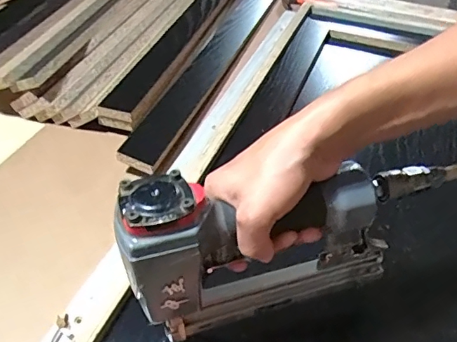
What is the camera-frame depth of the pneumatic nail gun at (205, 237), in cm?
37.5
